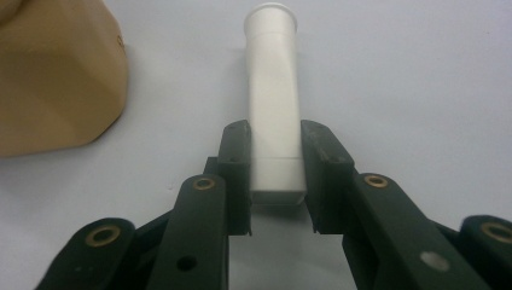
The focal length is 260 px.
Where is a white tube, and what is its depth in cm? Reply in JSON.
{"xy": [278, 184], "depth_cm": 8.0}
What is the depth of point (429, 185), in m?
0.105
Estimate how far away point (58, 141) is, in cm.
10.3
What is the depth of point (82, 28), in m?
0.091
